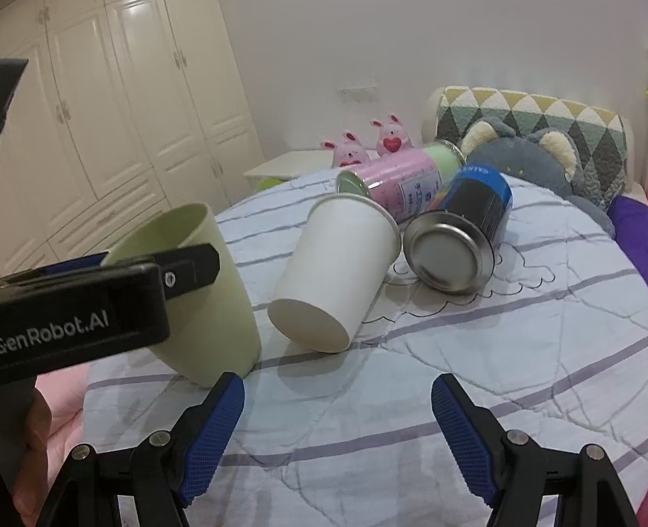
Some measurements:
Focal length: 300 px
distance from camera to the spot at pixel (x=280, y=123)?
1.76 metres
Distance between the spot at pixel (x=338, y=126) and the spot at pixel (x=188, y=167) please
0.95 metres
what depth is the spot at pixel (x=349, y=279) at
0.17 metres
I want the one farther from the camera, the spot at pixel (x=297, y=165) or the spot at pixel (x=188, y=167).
the spot at pixel (x=188, y=167)
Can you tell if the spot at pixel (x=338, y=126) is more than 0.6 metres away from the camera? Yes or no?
yes
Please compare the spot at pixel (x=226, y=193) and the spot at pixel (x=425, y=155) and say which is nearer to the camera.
the spot at pixel (x=425, y=155)
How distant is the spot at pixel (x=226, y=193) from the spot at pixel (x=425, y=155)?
1.87 metres
